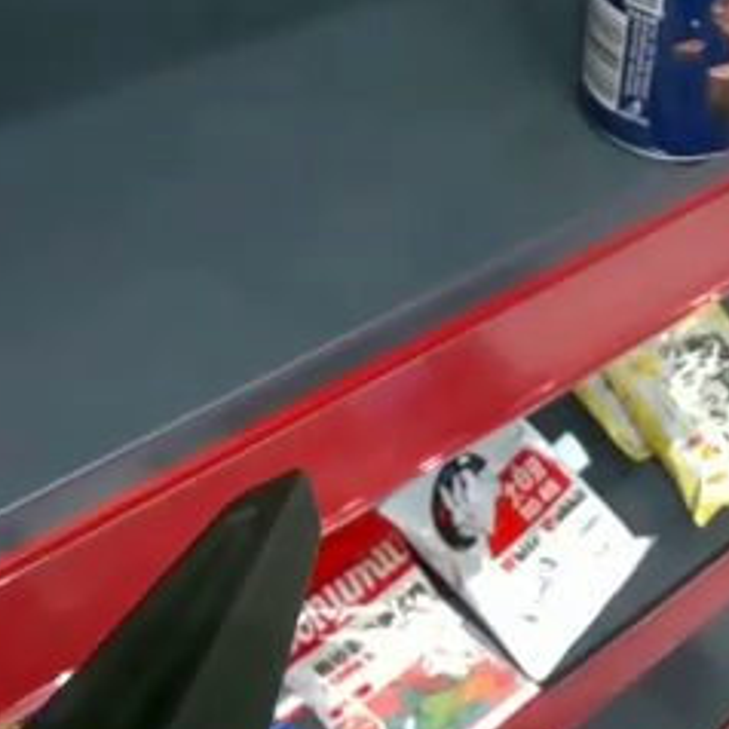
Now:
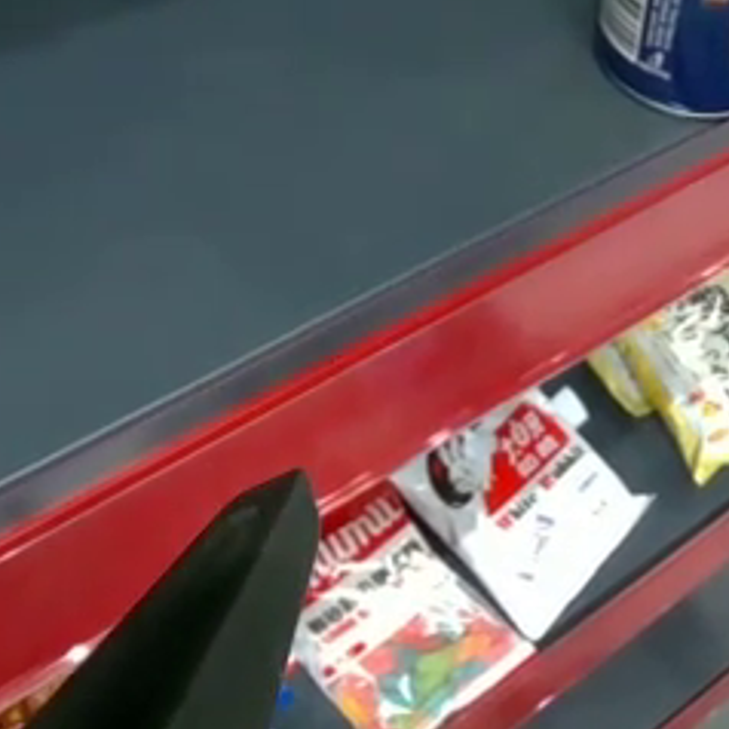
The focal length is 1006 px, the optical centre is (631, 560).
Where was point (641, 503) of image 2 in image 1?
[643, 545]
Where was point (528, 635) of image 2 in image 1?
[533, 676]
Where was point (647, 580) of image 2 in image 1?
[650, 620]
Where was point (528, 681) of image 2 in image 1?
[533, 721]
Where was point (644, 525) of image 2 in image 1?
[646, 566]
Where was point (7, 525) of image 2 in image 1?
[1, 552]
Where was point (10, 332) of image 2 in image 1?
[22, 367]
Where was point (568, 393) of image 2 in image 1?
[569, 438]
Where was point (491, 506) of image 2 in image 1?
[495, 549]
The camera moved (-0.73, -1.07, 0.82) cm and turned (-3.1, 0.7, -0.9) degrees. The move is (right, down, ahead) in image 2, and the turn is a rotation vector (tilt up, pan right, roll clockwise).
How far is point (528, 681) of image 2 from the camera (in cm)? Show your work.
Match in image 1: (533, 721)
Lens distortion: small
With the camera's turn undone = (533, 721) rotated by (3.1, -0.7, 0.9) degrees = (519, 664)
Disparity in y = 664 - 681 = -17 px
Pixels from centre = 664 - 560 = 104 px
Depth = (focal length · move down - pixels from centre · move ahead) / disparity = (1006 · (-1.07) - 104 · 0.82) / (-17) = (-1076.42 - 85.28) / (-17) = -1161.7 / (-17) = 68.3 cm
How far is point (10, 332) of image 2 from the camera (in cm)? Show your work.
Match in image 1: (22, 367)
Lens distortion: small
With the camera's turn undone = (22, 367) rotated by (3.1, -0.7, 0.9) degrees = (1, 298)
Disparity in y = 298 - 332 = -34 px
Pixels from centre = 298 - 560 = -262 px
Depth = (focal length · move down - pixels from centre · move ahead) / disparity = (1006 · (-1.07) - (-262) · 0.82) / (-34) = (-1076.42 - (-214.84)) / (-34) = -861.58 / (-34) = 25.3 cm
